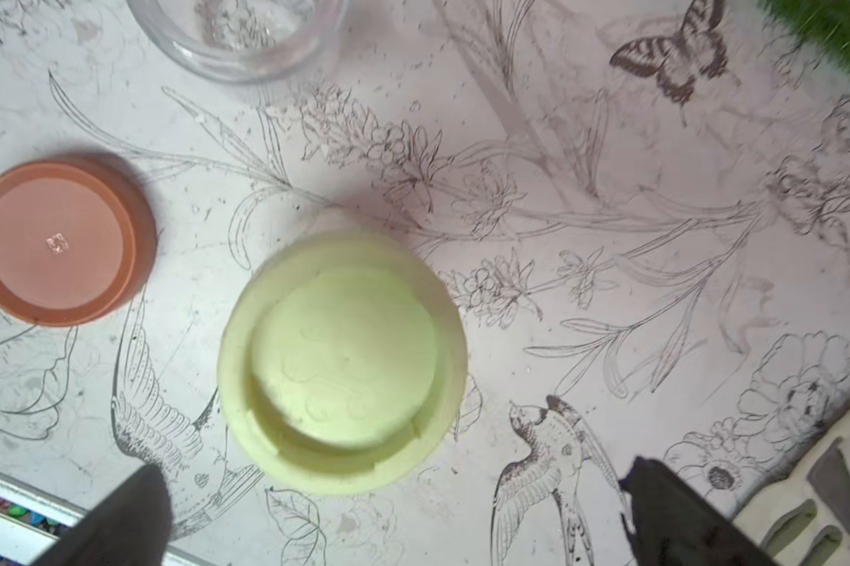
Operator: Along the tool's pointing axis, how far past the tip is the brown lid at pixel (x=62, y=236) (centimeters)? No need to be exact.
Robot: About 15 cm.
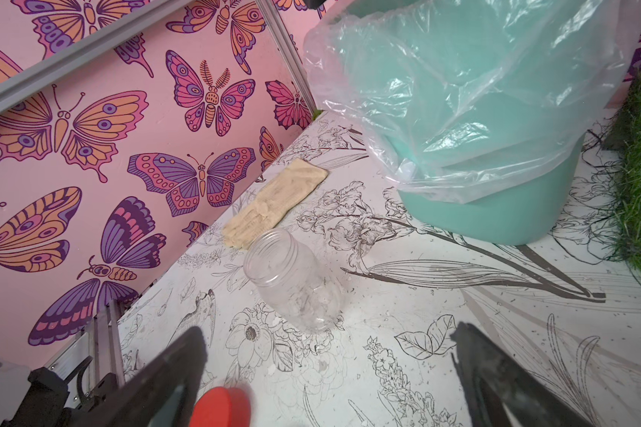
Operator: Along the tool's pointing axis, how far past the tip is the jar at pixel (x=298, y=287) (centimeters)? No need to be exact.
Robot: About 14 cm.
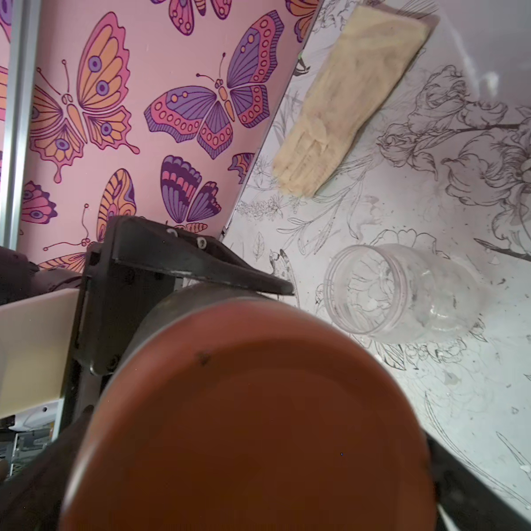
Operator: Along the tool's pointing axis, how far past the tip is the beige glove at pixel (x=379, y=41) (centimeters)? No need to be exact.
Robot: About 38 cm.
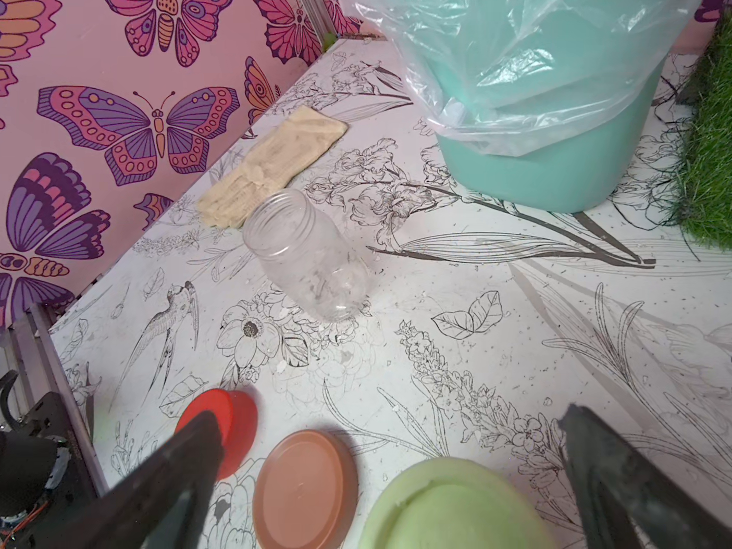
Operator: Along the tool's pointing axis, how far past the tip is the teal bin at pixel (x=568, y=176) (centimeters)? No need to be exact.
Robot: About 23 cm.
